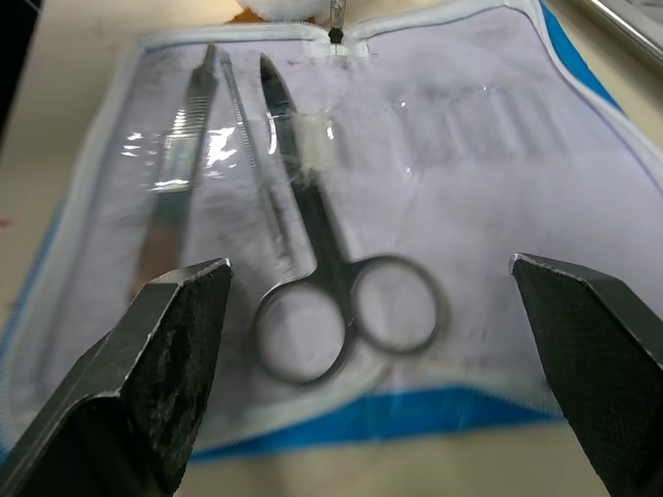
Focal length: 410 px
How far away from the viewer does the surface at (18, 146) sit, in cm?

13.0 centimeters

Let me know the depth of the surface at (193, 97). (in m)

0.142 meters

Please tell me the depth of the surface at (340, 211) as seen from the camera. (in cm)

11.4 centimeters

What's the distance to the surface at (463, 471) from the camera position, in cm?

7.9 centimeters

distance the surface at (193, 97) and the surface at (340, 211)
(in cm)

7.1 centimeters

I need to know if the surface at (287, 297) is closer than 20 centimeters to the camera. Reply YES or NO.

YES

